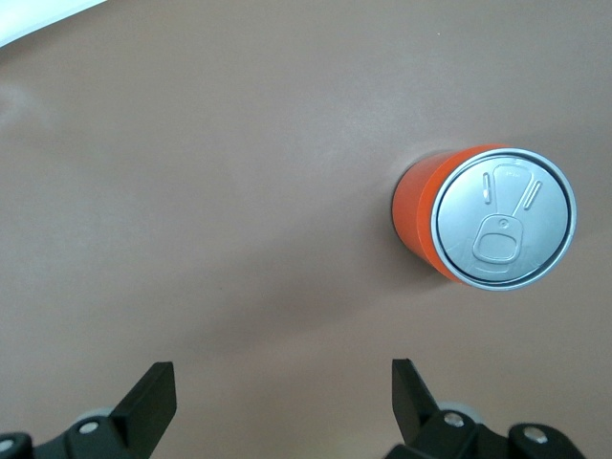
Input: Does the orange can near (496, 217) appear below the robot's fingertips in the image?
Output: No.
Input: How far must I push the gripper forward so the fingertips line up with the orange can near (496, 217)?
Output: 26.2 cm ahead.
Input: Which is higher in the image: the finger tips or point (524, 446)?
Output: In the image, the finger tips appear higher than point (524, 446).
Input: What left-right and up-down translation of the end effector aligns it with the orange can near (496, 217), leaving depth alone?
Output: Move 22.9 cm right and 4.5 cm up to align with the orange can near (496, 217).
